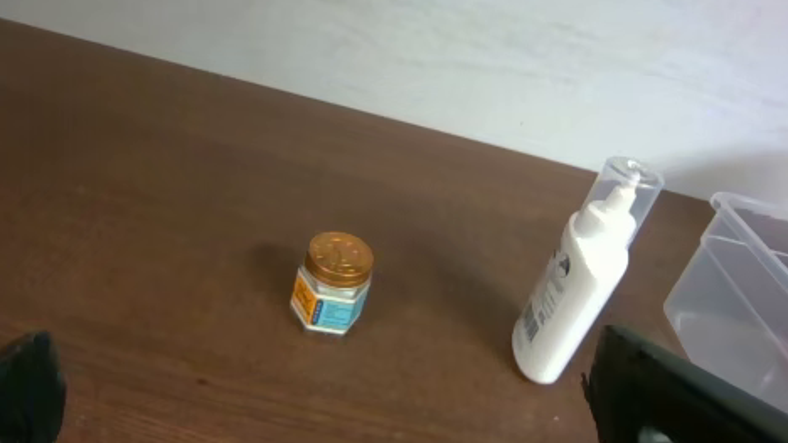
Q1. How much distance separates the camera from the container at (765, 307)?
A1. 30.9 cm.

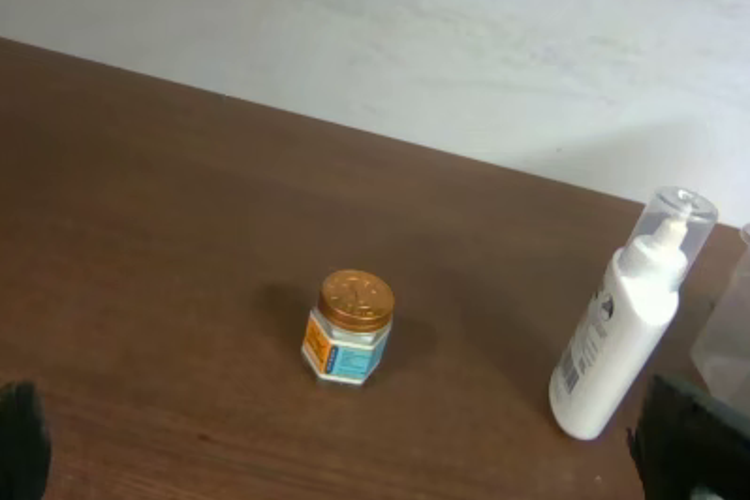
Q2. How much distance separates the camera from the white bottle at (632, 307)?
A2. 29.0 cm.

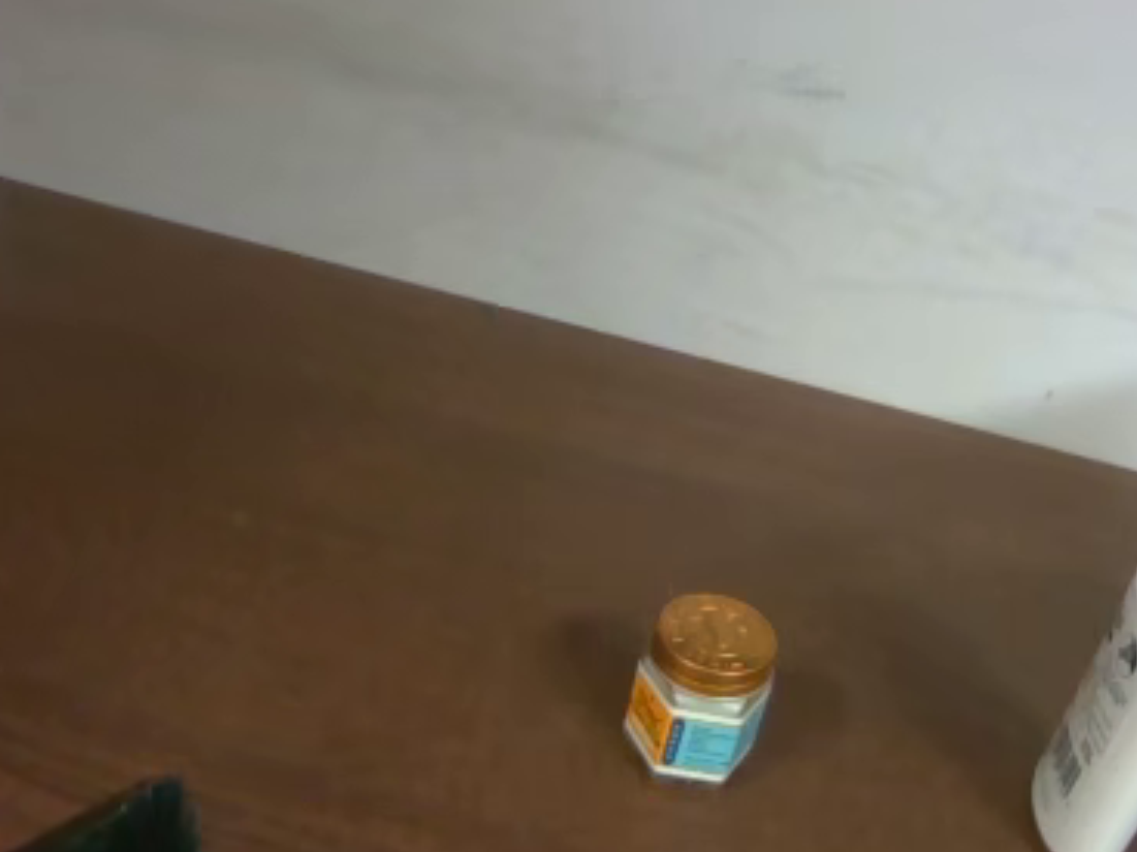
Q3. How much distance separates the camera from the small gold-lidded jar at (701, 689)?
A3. 31.1 cm.

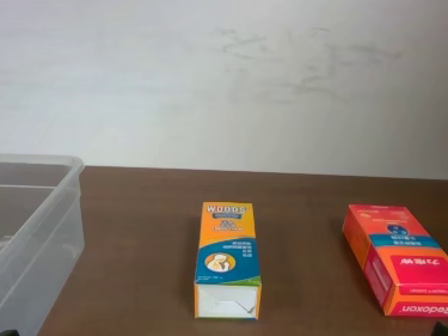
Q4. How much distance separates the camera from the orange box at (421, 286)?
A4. 32.6 cm.

